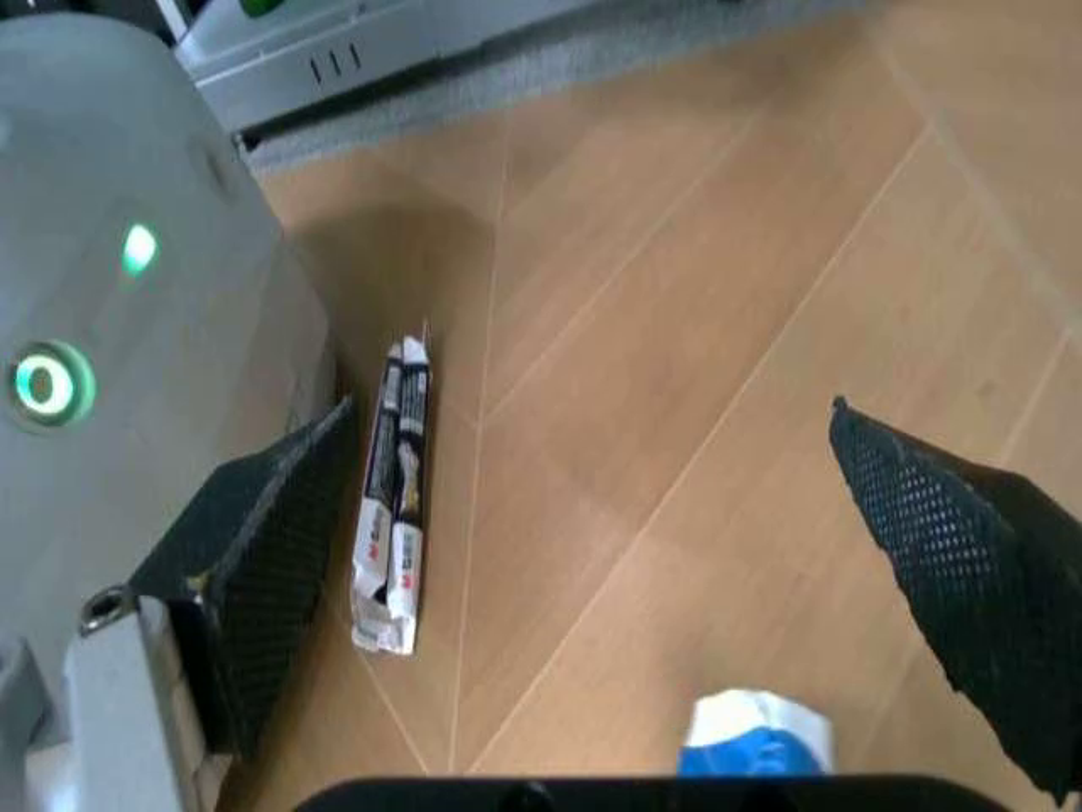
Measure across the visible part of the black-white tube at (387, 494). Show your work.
Physical size ≈ 4.2 cm
Opposite edges: (362, 493), (424, 496)
Size in the image = √((424 - 362)² + (496 - 493)²) = 62 px
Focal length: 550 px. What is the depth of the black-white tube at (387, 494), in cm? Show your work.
Distance = focal length × physical size / size in the image = 550 × 4.2 / 62 = 37.3 cm
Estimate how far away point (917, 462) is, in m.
0.091
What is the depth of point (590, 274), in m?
0.478
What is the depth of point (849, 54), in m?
0.536
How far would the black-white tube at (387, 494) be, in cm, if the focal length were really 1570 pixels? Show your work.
Distance = focal length × physical size / size in the image = 1570 × 4.2 / 62 = 106.4 cm
